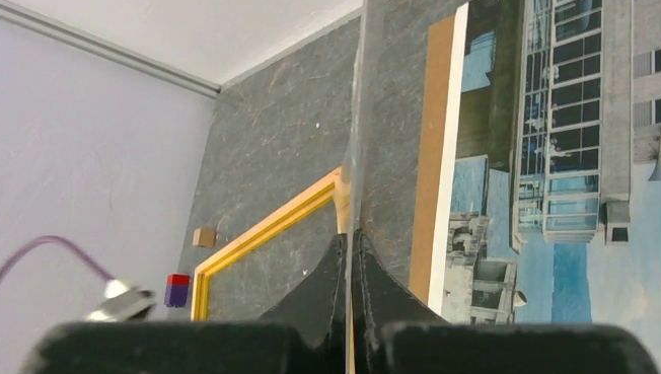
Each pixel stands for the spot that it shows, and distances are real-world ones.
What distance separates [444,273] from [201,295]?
1.790 feet

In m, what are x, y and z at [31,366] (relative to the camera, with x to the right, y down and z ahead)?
(-0.022, 0.013, 0.034)

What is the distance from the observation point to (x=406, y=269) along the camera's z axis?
1.348ft

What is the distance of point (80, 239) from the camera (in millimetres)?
922

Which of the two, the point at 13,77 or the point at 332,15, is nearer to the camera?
the point at 332,15

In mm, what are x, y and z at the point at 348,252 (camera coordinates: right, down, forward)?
(5, 18, 119)

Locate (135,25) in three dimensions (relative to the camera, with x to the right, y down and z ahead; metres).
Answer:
(-0.362, -0.300, 0.840)

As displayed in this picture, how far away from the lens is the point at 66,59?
919mm

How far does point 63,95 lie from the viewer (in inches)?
35.98

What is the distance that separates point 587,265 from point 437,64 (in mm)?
248

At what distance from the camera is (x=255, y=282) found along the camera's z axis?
0.65 meters

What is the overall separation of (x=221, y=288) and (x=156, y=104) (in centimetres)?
49.4

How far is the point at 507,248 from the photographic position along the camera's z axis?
0.33 meters

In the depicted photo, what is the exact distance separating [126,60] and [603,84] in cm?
93.7

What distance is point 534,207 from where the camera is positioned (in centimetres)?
31.6

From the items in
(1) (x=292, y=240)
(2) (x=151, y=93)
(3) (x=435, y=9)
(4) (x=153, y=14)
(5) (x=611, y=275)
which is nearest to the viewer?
(5) (x=611, y=275)

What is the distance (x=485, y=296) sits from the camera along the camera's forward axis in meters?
0.33

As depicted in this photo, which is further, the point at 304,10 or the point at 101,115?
the point at 101,115

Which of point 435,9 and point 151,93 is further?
point 151,93

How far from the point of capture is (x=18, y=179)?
86.8 centimetres

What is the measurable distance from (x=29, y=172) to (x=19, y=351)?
1.120 ft

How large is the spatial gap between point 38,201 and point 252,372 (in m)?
1.02

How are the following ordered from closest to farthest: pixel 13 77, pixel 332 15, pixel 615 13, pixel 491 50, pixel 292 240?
pixel 615 13 → pixel 491 50 → pixel 292 240 → pixel 332 15 → pixel 13 77
